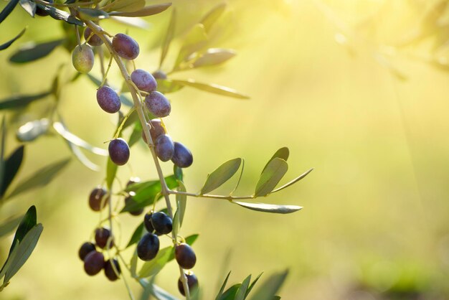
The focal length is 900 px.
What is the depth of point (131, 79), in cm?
54.1
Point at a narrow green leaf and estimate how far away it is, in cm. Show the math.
Location: (211, 88)
Edge pixels: (171, 80), (249, 97)
Apparent size = sqrt((249 - 171)^2 + (97 - 80)^2) = 80 px
Real size ≈ 5.5 cm
Distance from the camera = focal length * real size / apparent size = 900 * 5.5 / 80 = 61.9 cm
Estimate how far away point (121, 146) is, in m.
0.557
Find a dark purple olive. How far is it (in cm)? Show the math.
Location: (108, 100)
Edge pixels: (100, 87), (117, 111)
Apparent size = sqrt((117 - 100)^2 + (111 - 87)^2) = 29 px
Real size ≈ 1.8 cm
Distance from the camera = focal length * real size / apparent size = 900 * 1.8 / 29 = 55.9 cm
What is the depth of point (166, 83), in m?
0.682
